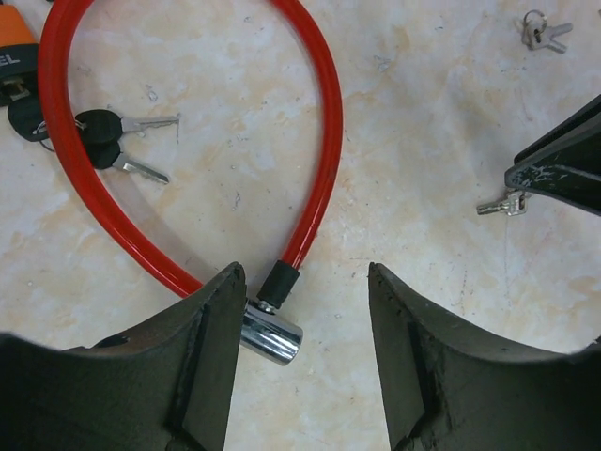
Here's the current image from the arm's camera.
After a 90-degree clockwise rotation of the image, is the small silver key @ column 514, row 206 positioned below or above the padlock @ column 17, row 41? -> Below.
Which direction, right or left, do you sweep the small silver key @ column 514, row 206 to get it farther from the gripper, as the camera sees it? -> Right.
If the small silver key @ column 514, row 206 and the padlock @ column 17, row 41 were towed in a line straight toward the camera, would the small silver key @ column 514, row 206 be in front? -> No.
